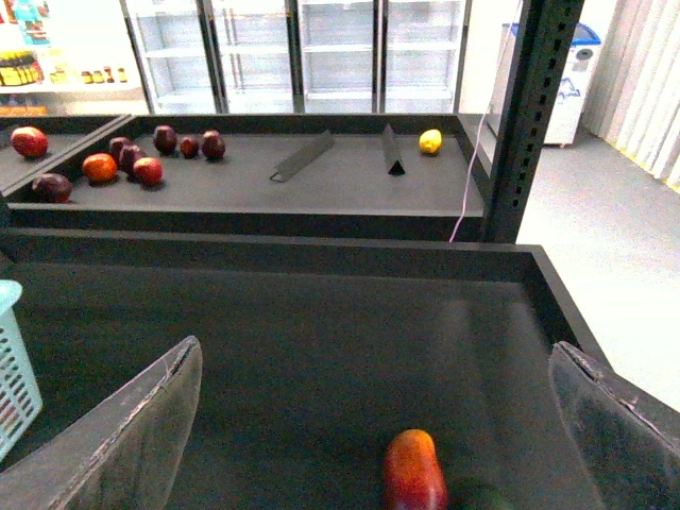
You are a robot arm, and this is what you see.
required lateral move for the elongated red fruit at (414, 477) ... Right
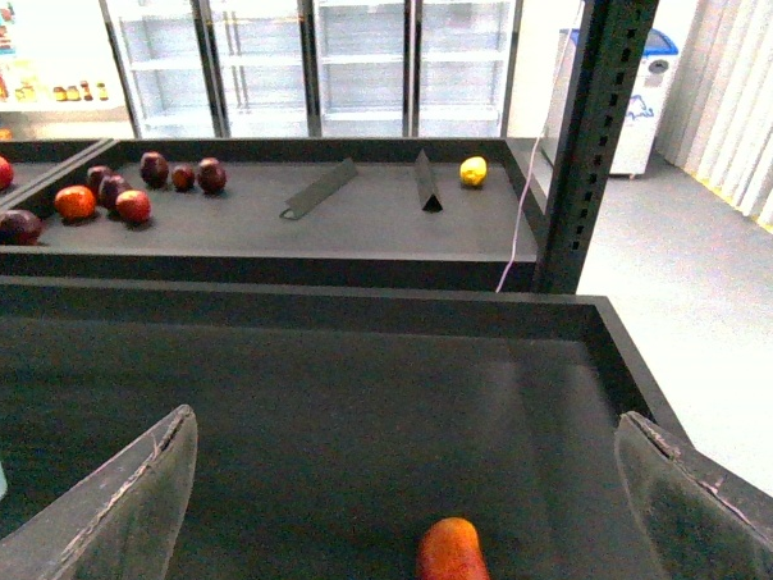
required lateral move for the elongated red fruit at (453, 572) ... Right
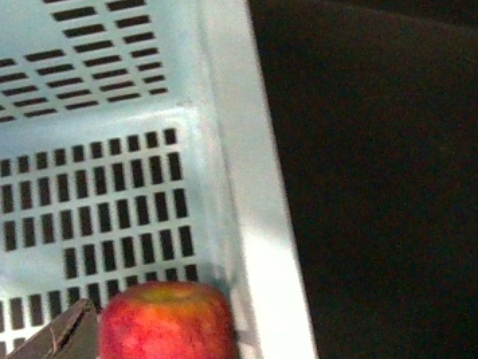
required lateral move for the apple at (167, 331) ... Left
